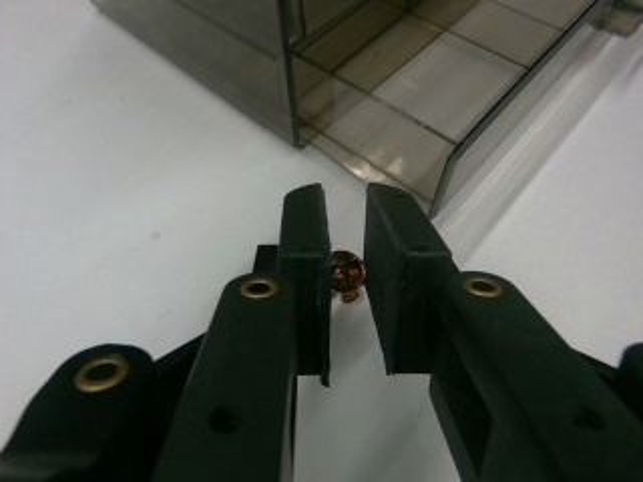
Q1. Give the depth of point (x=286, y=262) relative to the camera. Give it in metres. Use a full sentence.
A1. From where the picture was taken, point (x=286, y=262) is about 0.075 m away.

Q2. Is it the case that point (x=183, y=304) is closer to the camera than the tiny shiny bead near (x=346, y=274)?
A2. no

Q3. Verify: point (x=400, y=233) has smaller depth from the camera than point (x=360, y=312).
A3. yes

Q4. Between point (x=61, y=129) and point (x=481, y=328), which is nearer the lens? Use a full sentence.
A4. Between point (x=481, y=328) and point (x=61, y=129), the one that comes first in depth is point (x=481, y=328).

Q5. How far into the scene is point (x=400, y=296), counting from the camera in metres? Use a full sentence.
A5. Point (x=400, y=296) lies at roughly 0.079 m from the camera.

